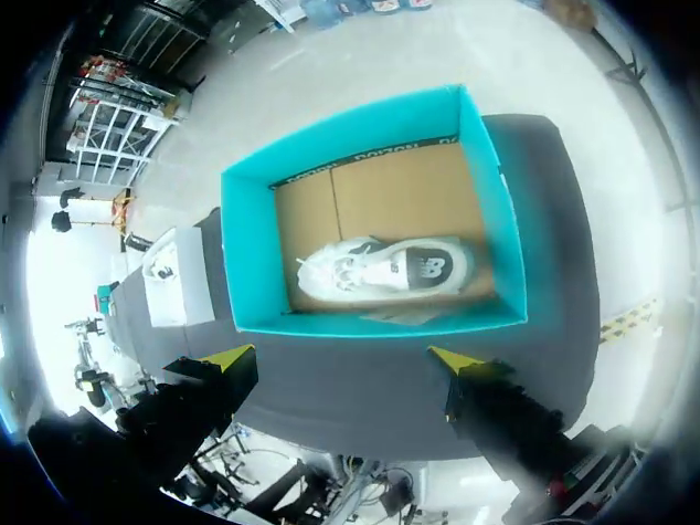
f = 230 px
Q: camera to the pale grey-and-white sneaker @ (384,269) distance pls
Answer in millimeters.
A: 308mm
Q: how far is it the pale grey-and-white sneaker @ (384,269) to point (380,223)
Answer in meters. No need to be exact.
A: 0.12m
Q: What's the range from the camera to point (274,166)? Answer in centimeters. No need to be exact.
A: 38cm
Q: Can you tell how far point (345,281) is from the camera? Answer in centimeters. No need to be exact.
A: 34cm
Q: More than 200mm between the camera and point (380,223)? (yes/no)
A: yes
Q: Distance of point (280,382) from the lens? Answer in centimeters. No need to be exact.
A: 51cm
